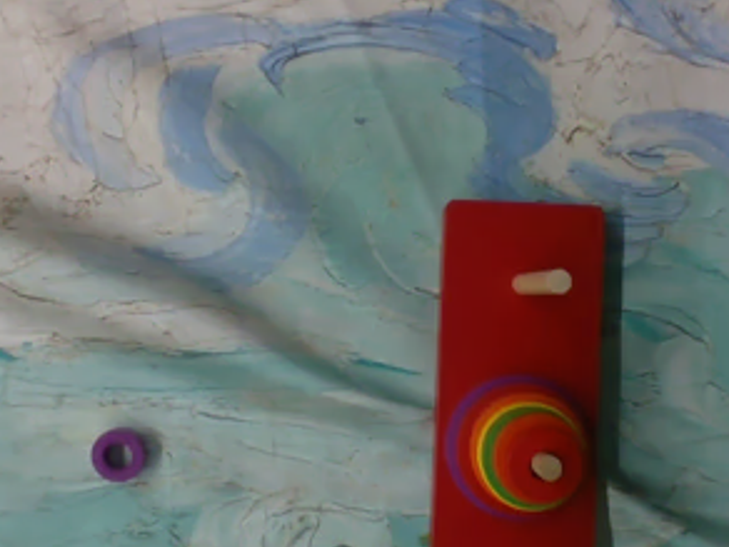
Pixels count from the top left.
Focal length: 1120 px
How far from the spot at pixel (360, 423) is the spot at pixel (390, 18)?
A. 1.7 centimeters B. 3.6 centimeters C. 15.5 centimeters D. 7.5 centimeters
C. 15.5 centimeters
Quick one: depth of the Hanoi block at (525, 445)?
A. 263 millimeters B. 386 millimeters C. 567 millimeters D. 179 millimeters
B. 386 millimeters
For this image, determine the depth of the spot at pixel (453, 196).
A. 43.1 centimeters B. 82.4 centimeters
A. 43.1 centimeters
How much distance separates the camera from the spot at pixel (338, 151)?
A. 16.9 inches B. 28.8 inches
A. 16.9 inches
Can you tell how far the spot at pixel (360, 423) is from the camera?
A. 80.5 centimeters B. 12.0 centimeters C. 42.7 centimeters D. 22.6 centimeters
C. 42.7 centimeters
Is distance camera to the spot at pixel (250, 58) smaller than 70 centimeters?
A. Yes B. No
A. Yes
